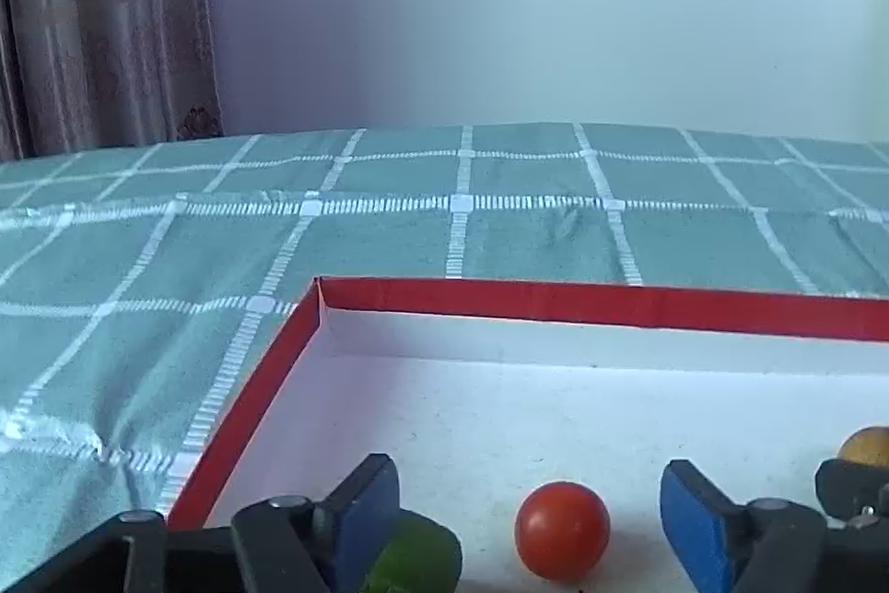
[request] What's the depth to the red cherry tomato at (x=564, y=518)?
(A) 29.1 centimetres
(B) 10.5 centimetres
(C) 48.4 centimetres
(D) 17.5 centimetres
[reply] D
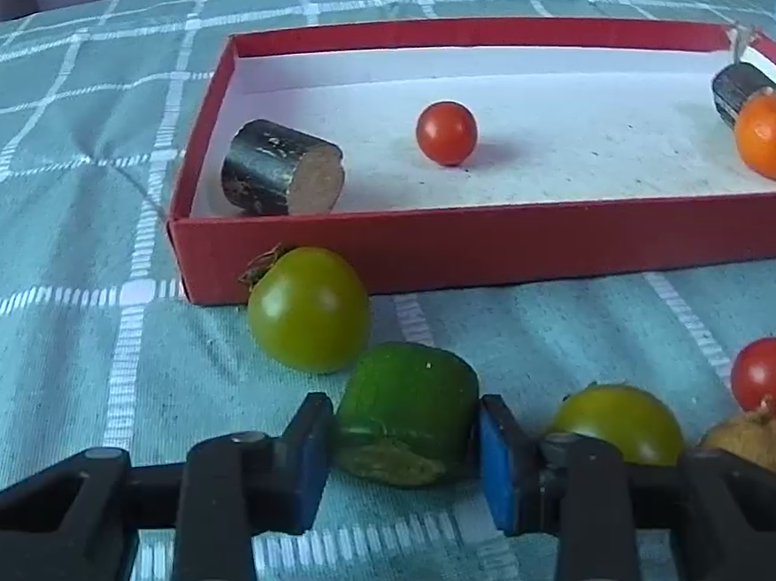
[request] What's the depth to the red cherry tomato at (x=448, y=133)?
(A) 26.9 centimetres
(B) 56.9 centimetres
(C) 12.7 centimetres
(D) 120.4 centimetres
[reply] A
